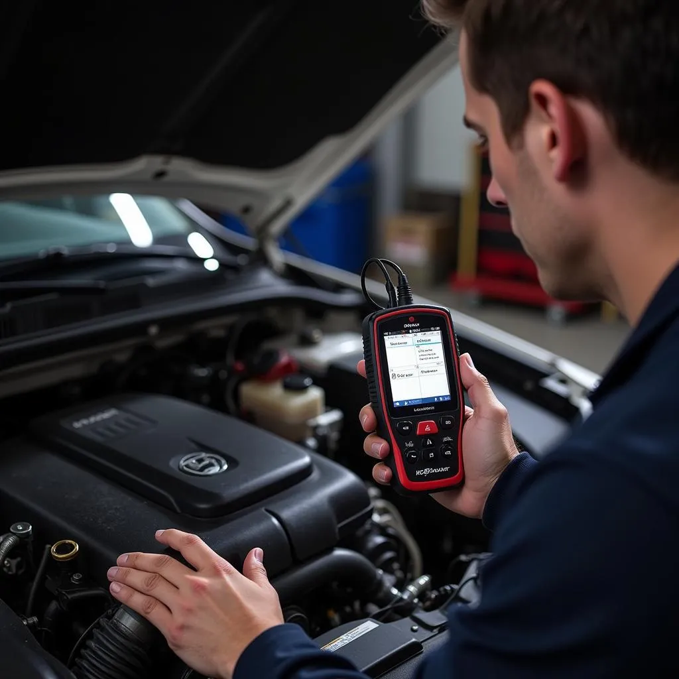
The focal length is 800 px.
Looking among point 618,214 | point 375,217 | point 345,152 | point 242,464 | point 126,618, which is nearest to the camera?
point 618,214

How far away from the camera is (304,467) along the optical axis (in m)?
1.26

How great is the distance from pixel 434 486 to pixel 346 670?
0.36 meters

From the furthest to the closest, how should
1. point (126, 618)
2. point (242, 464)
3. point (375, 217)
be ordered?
point (375, 217)
point (242, 464)
point (126, 618)

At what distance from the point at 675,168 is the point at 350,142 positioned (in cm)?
119

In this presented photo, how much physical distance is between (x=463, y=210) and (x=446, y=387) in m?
3.93

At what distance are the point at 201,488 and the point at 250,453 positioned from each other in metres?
0.13

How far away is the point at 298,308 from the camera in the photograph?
6.25ft

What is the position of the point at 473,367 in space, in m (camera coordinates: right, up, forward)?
(0.19, -0.04, 1.16)

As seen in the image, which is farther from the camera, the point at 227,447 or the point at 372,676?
the point at 227,447

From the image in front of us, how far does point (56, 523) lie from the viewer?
1146mm

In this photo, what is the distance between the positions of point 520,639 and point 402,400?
51 cm

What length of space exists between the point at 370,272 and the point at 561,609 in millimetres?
2832

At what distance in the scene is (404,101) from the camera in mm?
1731

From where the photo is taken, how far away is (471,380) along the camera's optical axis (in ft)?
3.77

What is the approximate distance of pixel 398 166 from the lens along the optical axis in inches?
208

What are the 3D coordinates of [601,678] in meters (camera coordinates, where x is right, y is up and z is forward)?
(0.21, -0.27, 0.63)

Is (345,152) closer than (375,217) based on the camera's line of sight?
Yes

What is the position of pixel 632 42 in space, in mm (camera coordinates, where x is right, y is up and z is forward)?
(250, 253, 685)

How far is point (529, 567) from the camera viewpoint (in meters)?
0.66

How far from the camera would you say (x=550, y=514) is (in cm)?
66

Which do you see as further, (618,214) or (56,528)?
(56,528)

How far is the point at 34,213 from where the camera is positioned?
1.76 metres
